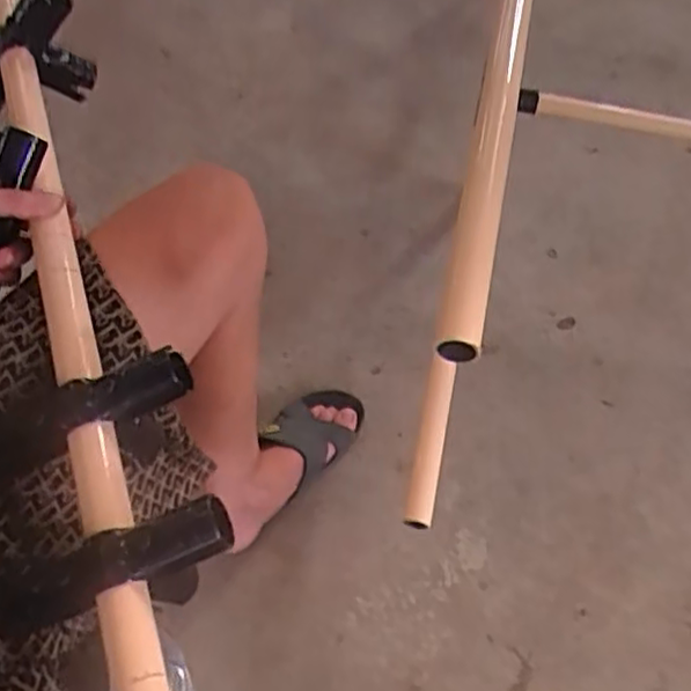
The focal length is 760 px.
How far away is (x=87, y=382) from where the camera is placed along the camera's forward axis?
475 mm

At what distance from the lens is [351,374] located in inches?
42.41

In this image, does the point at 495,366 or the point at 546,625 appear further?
the point at 495,366

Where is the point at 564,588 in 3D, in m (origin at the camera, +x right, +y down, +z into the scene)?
(0.262, 0.291, 0.911)

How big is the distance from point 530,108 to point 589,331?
324 millimetres

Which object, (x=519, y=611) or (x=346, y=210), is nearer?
(x=519, y=611)

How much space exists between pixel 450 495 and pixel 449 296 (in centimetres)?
26.2

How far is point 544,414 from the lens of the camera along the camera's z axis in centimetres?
101.4

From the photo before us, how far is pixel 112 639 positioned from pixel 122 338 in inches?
7.74

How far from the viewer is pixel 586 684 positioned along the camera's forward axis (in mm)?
855

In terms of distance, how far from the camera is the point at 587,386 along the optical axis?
3.352 ft

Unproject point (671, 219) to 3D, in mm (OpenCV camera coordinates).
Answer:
(483, -187, 1109)

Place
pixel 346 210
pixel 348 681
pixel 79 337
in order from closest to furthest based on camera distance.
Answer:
pixel 79 337 < pixel 348 681 < pixel 346 210

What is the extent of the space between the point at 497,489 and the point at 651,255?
41.8cm

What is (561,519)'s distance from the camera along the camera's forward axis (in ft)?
3.13

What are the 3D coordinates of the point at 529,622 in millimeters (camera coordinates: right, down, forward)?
(217, 325, 897)

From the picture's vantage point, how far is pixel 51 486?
513 millimetres

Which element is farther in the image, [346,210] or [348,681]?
[346,210]

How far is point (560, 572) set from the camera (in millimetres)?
923

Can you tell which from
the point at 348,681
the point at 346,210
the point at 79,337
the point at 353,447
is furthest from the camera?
the point at 346,210

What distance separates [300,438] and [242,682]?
28.2 cm

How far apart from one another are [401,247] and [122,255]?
73.7 cm

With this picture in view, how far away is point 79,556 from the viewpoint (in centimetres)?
43.3
